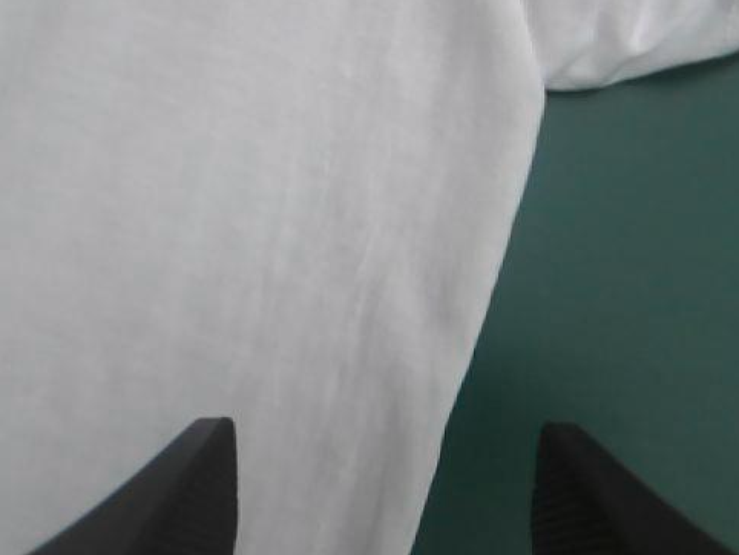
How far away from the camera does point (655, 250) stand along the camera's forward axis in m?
0.196

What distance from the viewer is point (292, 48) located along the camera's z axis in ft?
0.666

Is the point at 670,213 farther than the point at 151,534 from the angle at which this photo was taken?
Yes

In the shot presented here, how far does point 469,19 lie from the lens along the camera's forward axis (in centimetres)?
20.2

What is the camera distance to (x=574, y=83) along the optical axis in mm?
199

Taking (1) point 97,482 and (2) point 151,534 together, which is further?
(1) point 97,482

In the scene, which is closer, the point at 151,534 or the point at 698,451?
the point at 151,534

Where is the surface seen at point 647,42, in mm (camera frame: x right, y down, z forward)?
(73, -62, 199)

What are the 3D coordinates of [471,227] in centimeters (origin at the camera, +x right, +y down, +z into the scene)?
(2.6, -1.3, 19.6)

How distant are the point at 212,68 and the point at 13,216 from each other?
0.065m

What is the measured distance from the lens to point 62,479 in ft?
0.640

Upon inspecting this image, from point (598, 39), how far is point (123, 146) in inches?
5.03

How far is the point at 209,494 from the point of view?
0.104 metres

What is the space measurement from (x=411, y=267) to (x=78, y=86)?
0.099 metres

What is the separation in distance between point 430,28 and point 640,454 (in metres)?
0.123

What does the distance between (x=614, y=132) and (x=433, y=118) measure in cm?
4.8

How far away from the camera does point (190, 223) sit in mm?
197

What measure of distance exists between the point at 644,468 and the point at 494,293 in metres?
0.058

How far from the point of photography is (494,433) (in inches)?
7.65

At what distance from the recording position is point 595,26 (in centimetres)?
20.0

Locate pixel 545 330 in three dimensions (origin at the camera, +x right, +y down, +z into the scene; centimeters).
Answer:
(4.5, 1.4, 19.6)
